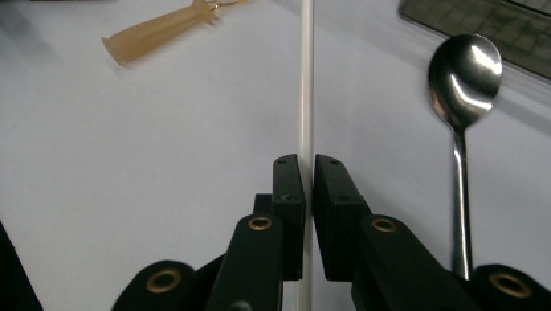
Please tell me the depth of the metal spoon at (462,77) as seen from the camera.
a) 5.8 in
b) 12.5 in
a)
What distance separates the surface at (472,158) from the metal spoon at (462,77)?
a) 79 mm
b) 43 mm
b)
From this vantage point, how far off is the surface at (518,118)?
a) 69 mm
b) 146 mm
b)
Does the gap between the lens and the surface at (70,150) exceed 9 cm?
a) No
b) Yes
b)
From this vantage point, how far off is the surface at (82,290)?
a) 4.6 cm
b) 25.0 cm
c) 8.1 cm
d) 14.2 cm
d)
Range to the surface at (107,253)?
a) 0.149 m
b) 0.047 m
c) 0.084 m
a)
